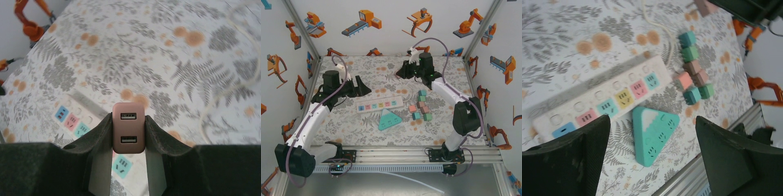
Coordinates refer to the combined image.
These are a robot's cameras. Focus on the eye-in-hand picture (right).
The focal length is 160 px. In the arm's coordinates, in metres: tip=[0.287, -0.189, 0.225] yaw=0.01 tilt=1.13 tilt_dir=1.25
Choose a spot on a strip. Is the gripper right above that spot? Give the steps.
Strip: at (603, 100)
Where the gripper would land: (593, 121)
Offset right in the picture ≈ 0.008 m
Offset up in the picture ≈ 0.040 m
Picture right, in the arm's axes = (cos(yaw), sin(yaw)) = (cos(0.01), sin(0.01)) = (1.000, 0.010)
Picture up, in the arm's axes = (-sin(yaw), cos(yaw)) = (-0.010, 1.000)
Move = offset right * picture right + offset up * picture up = 0.008 * (1.000, 0.010) + 0.040 * (-0.010, 1.000) = (0.008, 0.040) m
Goal = tip + move = (0.287, -0.189) + (0.008, 0.040) = (0.295, -0.149) m
Distance to move = sqrt(0.008^2 + 0.040^2) = 0.041 m
Lined up (within 0.02 m)? 0.041 >= 0.02, so no
